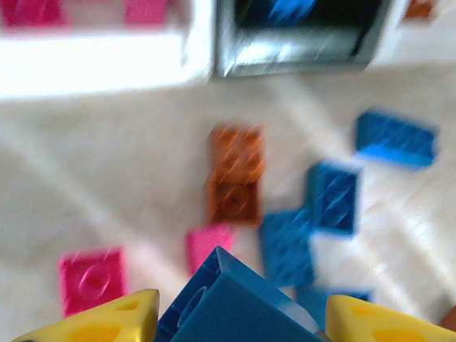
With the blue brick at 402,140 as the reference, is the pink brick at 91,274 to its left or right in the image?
left

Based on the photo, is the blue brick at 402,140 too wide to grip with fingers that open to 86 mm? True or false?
False

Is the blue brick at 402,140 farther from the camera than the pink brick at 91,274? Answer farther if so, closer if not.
farther

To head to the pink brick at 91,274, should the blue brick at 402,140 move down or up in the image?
down

